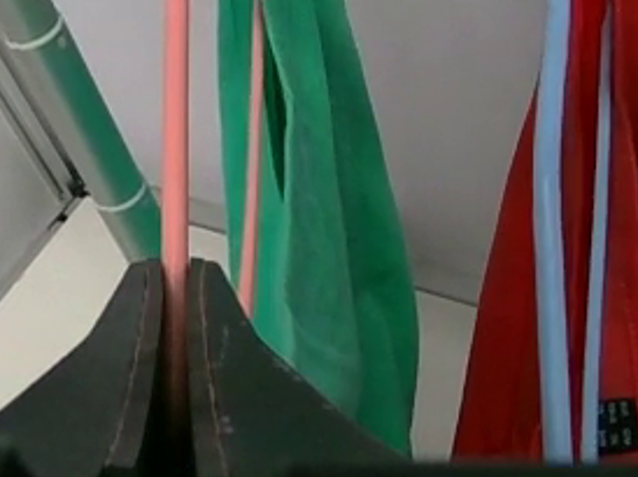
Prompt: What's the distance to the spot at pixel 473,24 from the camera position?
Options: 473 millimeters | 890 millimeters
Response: 473 millimeters

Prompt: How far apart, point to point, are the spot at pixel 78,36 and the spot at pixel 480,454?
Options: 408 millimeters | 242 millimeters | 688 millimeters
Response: 408 millimeters

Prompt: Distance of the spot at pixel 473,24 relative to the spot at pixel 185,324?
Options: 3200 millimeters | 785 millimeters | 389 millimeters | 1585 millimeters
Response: 389 millimeters

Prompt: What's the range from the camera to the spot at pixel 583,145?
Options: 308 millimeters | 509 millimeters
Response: 308 millimeters

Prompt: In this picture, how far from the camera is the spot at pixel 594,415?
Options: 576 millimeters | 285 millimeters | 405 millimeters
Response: 285 millimeters

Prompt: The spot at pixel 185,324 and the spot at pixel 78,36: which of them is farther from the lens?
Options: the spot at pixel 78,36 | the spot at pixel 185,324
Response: the spot at pixel 78,36

